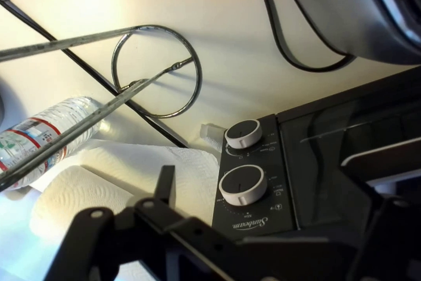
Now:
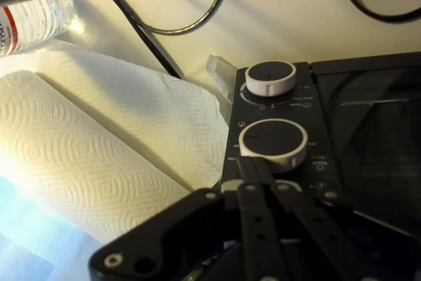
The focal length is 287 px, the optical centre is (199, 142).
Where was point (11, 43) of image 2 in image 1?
[63, 151]
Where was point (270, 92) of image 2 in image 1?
[244, 145]
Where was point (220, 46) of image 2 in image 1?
[208, 116]
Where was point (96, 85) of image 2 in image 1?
[125, 165]
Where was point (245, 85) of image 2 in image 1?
[227, 143]
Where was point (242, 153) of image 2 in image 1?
[223, 195]
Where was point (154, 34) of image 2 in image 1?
[159, 119]
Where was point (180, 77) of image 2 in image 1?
[185, 144]
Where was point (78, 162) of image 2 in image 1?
hidden
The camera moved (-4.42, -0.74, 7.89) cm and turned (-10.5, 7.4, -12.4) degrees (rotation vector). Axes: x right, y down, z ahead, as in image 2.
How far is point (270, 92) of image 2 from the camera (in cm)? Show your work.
Same point in image 1: (244, 145)
Lens distortion: small
Corrected for the turn = (244, 145) rotated by (10.5, -7.4, 12.4) degrees = (211, 98)
Parallax in x = 211 - 270 = -59 px
Pixels from centre = 211 - 199 = 12 px
Depth = (focal length * move right - pixels from centre * move ahead) / parallax = (287 * (-4.42) - 12 * 7.89) / (-59) = (-1268.54 - 94.68) / (-59) = -1363.22 / (-59) = 23.1 cm
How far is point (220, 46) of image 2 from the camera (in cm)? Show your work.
Same point in image 1: (208, 116)
Lens distortion: small
Corrected for the turn = (208, 116) rotated by (10.5, -7.4, 12.4) degrees = (182, 60)
Parallax in x = 182 - 220 = -38 px
Pixels from centre = 182 - 199 = -17 px
Depth = (focal length * move right - pixels from centre * move ahead) / parallax = (287 * (-4.42) - (-17) * 7.89) / (-38) = (-1268.54 - (-134.13)) / (-38) = -1134.41 / (-38) = 29.9 cm
